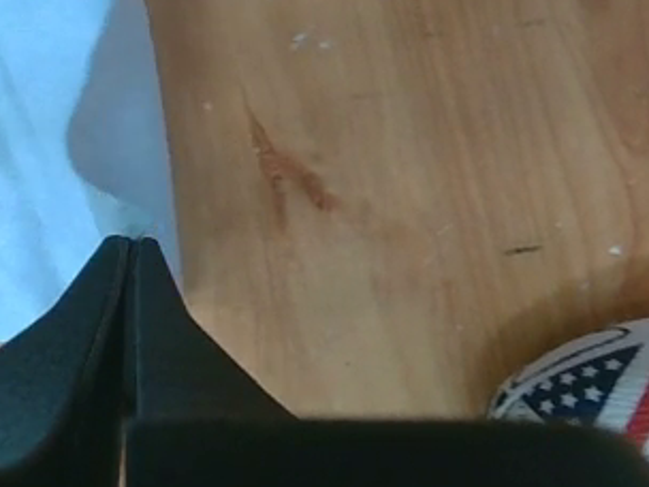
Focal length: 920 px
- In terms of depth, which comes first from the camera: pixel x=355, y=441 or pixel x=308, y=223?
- pixel x=355, y=441
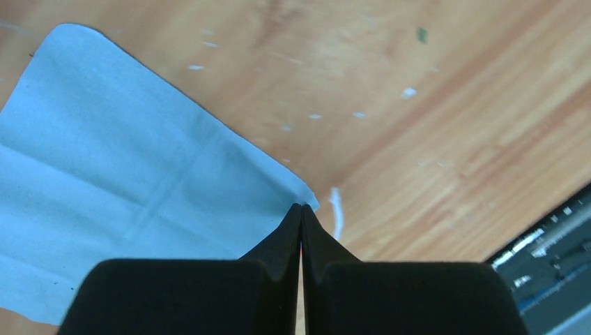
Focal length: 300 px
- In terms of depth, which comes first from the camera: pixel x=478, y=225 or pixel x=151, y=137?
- pixel x=151, y=137
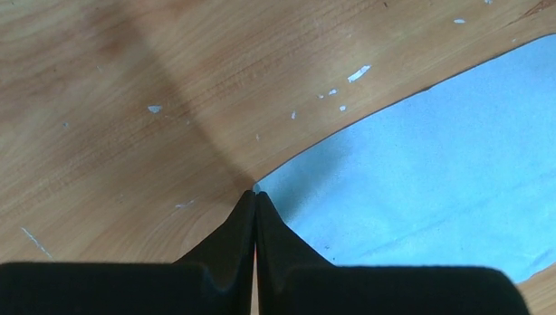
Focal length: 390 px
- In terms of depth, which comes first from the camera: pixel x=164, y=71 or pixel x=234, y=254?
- pixel x=234, y=254
